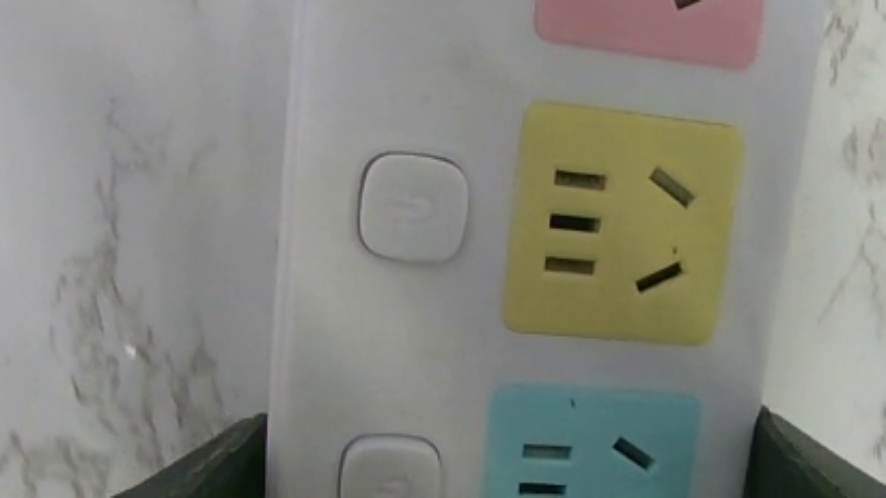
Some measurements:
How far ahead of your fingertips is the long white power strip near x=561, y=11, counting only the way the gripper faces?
0.027 m
